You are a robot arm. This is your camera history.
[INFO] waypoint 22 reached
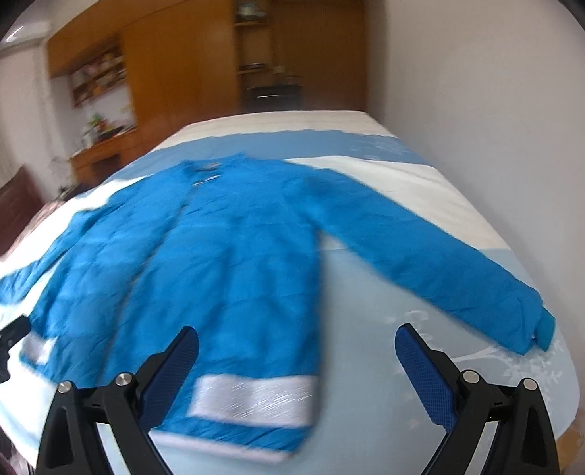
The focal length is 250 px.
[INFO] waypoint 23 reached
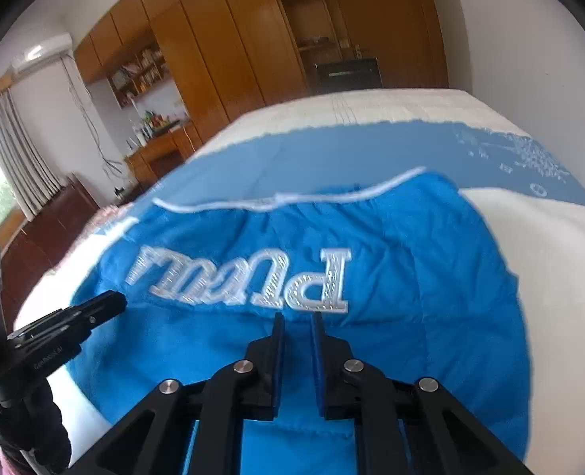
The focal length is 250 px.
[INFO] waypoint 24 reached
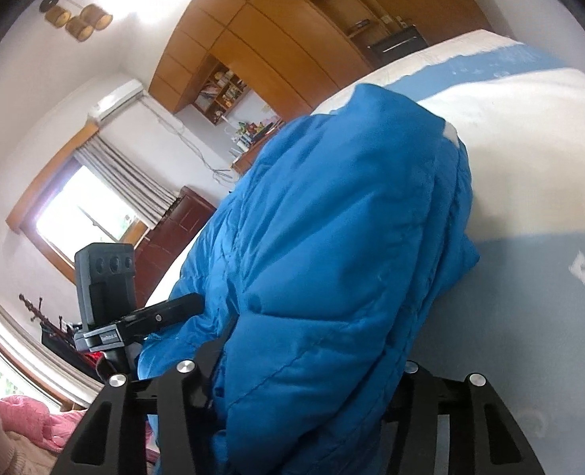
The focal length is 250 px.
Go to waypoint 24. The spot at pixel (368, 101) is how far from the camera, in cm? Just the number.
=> 8.9
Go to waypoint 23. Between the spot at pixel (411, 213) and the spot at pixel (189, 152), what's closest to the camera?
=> spot at pixel (411, 213)
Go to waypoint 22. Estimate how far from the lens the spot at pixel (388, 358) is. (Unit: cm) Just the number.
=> 19.8
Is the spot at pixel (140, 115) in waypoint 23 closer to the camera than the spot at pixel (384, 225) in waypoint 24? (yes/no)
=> no
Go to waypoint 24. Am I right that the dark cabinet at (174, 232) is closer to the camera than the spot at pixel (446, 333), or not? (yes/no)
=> no
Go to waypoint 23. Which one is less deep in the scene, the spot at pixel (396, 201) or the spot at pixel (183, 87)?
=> spot at pixel (396, 201)
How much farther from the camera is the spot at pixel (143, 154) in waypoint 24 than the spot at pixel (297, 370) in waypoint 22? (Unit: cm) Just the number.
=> 225.6
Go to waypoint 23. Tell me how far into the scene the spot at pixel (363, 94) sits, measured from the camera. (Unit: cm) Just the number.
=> 78.6
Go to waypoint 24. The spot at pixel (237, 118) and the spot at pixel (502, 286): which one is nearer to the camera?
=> spot at pixel (502, 286)
